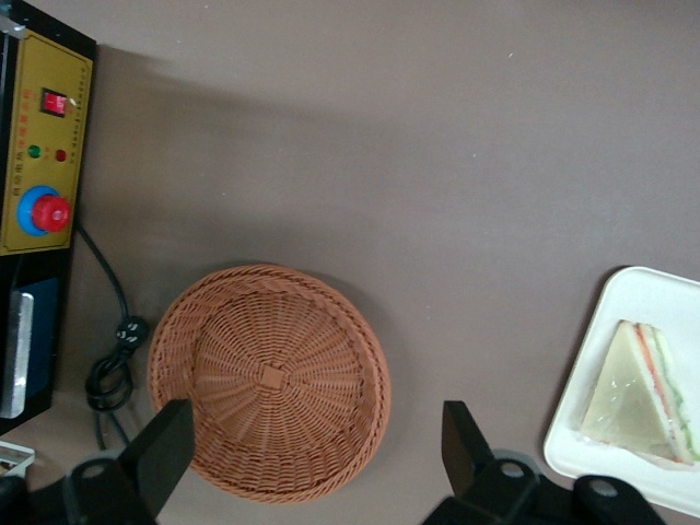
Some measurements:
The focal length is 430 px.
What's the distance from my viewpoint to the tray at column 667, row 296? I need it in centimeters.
about 47.4 centimeters

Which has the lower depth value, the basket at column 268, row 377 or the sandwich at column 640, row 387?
the sandwich

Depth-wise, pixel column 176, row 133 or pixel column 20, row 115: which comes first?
pixel column 20, row 115

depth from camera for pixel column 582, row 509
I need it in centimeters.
about 9.1 centimeters

